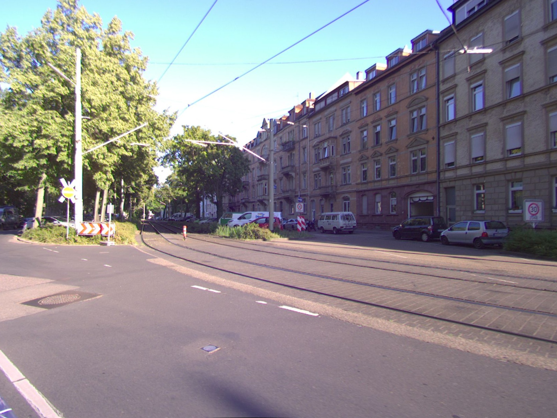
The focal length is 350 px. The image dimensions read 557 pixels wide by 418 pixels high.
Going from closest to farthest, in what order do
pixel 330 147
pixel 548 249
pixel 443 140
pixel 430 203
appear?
pixel 548 249
pixel 443 140
pixel 430 203
pixel 330 147

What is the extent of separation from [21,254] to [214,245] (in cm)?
911

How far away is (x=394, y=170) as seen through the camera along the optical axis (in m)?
36.9

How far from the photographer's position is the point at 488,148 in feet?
82.3

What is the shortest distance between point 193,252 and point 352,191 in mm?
28791

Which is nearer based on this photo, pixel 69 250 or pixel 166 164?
pixel 69 250

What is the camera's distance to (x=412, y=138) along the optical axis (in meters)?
32.2

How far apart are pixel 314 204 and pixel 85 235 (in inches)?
1402

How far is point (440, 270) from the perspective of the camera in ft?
34.6

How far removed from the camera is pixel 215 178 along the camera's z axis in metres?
41.3

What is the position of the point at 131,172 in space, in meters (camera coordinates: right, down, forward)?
(-15.00, -3.63, 34.32)

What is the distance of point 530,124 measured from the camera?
22.3 m

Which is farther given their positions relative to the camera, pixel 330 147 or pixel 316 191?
pixel 316 191

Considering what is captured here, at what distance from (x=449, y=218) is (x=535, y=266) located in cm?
1786

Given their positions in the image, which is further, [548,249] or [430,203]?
[430,203]

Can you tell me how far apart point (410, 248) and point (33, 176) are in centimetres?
2356

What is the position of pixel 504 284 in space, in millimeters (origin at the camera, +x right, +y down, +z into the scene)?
(5162, 1689, 8405)

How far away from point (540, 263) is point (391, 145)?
23.2 metres

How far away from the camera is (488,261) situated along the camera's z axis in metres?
13.7

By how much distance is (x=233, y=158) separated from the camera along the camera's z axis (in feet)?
133

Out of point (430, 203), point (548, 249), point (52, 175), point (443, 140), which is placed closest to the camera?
point (548, 249)

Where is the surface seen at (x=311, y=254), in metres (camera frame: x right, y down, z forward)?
(1.38, 1.85, 14.89)

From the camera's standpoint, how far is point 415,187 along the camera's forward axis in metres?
31.8
